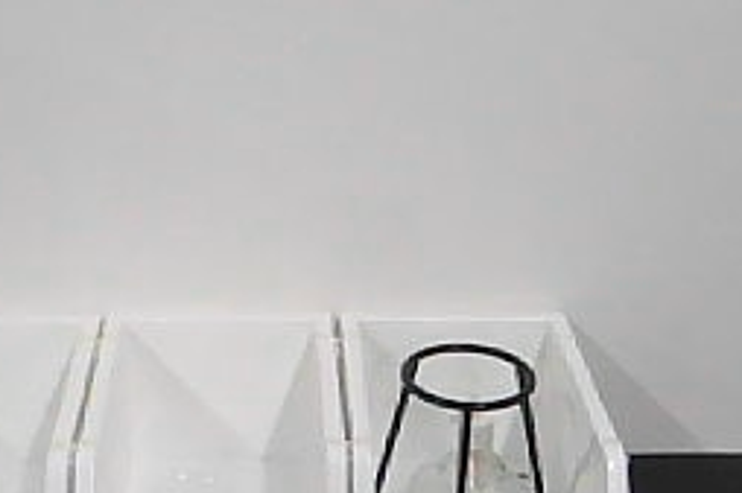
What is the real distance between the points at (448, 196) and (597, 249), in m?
0.107
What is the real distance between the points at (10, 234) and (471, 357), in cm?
32.0
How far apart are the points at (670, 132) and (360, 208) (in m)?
0.205
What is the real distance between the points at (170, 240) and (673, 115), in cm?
33.7
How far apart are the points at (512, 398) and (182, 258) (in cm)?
24.4
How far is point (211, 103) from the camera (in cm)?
92.1
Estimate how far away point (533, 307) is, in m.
0.973
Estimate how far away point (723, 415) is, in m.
1.015
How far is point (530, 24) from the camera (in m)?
0.900
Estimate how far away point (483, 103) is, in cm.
92.0
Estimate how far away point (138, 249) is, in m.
0.960
